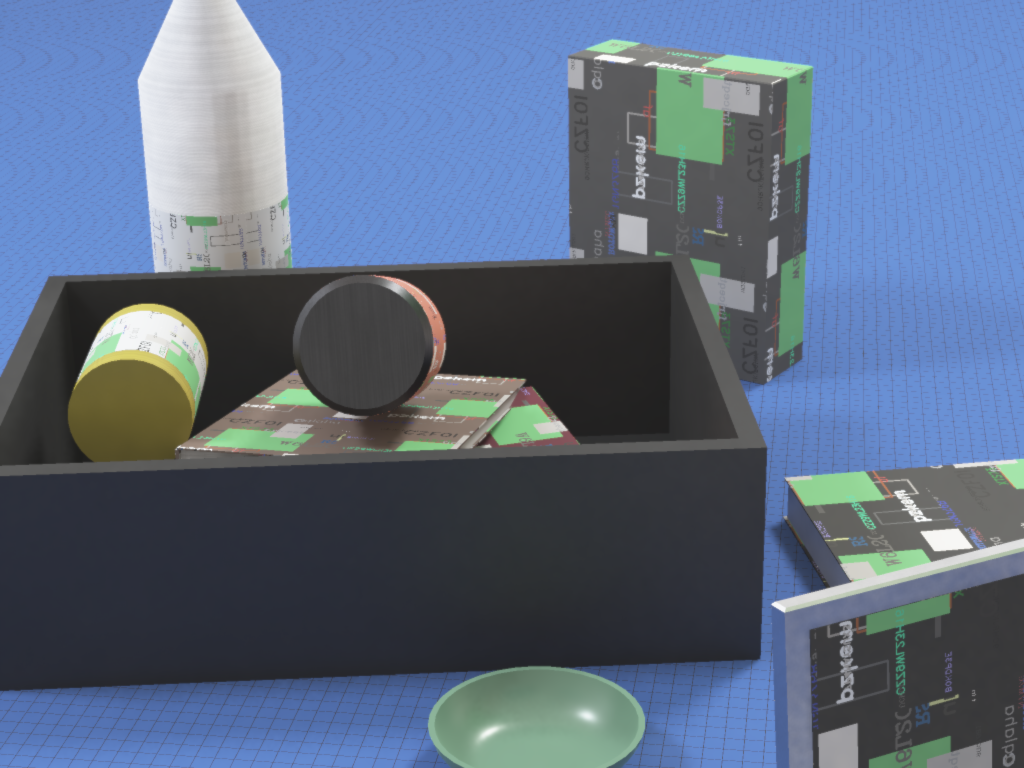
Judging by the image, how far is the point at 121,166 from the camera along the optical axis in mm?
1936

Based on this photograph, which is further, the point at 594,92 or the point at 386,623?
the point at 594,92

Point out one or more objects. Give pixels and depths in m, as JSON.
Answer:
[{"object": "can", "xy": [368, 344], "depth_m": 1.069}, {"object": "bottle", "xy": [139, 386], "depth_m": 1.080}]

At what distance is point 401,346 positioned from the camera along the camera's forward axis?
3.506 feet

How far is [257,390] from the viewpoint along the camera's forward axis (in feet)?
4.266

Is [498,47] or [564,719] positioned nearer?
[564,719]

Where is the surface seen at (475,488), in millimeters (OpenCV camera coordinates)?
(-18, 52, 1016)

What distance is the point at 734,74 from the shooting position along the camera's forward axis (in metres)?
1.351

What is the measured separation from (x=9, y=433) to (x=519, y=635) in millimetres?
289

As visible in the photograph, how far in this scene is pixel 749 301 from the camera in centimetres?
139.0

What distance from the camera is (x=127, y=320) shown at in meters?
1.136

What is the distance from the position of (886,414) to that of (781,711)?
0.719 metres

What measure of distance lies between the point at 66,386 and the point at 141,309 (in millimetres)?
130

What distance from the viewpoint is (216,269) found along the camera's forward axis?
128.2 cm

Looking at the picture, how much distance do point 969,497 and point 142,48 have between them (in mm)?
1476

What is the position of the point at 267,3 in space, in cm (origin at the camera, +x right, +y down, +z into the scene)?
(-31.2, -48.6, 262.1)

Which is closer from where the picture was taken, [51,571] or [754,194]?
[51,571]

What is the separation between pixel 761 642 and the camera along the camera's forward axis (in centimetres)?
107.8
